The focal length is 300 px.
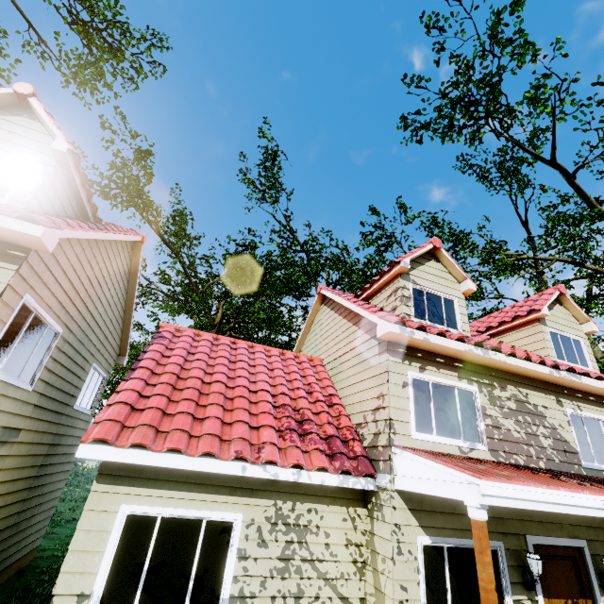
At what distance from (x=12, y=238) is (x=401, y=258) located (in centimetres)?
802

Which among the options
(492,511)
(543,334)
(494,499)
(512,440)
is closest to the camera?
(494,499)

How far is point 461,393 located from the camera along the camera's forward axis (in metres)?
7.15

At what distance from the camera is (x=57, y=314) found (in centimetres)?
657

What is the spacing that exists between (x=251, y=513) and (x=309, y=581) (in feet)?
5.01

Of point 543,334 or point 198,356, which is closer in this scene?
point 198,356

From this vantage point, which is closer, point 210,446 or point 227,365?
point 210,446

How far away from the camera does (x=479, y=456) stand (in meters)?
6.54

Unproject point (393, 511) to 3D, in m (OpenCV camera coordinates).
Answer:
(1.64, 3.78, 5.43)

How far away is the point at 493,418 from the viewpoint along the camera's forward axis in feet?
23.3

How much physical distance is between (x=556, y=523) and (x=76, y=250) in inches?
472

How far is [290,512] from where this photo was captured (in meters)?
5.66

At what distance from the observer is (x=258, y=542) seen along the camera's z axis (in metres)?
5.31

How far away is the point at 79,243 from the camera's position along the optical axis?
671 cm

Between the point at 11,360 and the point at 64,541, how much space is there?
32.7 ft

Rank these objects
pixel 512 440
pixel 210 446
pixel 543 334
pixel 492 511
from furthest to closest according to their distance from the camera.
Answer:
pixel 543 334 > pixel 512 440 > pixel 492 511 > pixel 210 446

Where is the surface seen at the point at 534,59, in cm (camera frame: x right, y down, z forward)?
(694, -723, 902)

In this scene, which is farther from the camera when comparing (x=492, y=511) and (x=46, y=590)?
(x=46, y=590)

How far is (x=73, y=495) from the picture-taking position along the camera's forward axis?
1938 cm

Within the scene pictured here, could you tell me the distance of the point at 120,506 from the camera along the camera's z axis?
487cm

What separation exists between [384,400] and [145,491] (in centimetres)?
473

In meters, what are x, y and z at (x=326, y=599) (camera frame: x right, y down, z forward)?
(0.42, 5.23, 5.30)

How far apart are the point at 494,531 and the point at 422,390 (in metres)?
2.87
